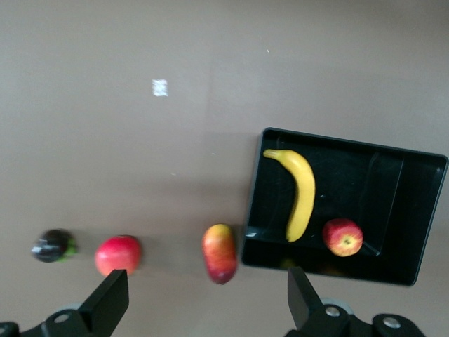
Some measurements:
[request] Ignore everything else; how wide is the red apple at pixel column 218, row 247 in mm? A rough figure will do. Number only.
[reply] 62
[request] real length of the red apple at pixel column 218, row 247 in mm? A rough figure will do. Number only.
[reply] 116
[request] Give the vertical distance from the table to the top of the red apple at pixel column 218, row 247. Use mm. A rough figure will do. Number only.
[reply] 54
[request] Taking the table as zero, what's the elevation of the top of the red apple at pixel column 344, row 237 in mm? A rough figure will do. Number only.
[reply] 67
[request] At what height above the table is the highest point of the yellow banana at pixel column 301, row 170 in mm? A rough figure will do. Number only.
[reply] 46
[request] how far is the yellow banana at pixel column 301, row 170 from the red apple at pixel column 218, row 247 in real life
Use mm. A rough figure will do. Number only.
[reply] 213
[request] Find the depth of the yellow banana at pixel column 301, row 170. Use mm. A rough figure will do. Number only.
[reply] 501
